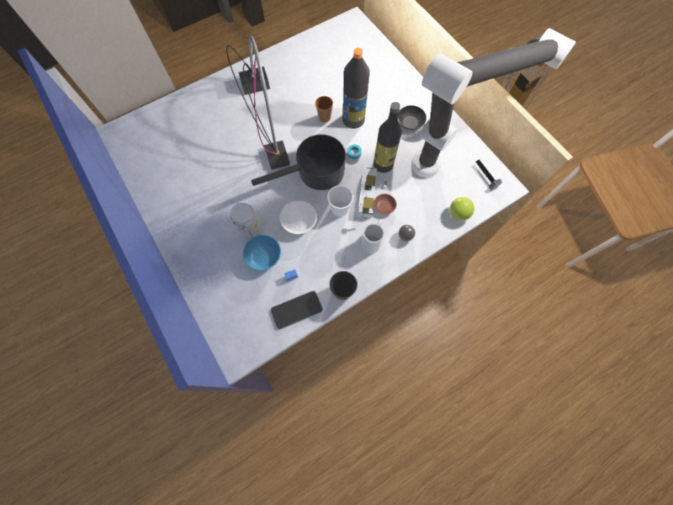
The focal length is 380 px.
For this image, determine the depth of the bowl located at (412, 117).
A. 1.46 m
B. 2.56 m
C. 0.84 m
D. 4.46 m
A.
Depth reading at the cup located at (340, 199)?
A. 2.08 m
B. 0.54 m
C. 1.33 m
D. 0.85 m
C.
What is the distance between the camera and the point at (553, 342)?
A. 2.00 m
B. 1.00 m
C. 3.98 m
A.
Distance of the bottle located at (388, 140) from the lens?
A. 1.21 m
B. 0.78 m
A.
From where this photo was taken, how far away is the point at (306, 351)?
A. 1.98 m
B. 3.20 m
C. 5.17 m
A.
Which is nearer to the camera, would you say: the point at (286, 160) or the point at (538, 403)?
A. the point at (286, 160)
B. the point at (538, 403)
A.
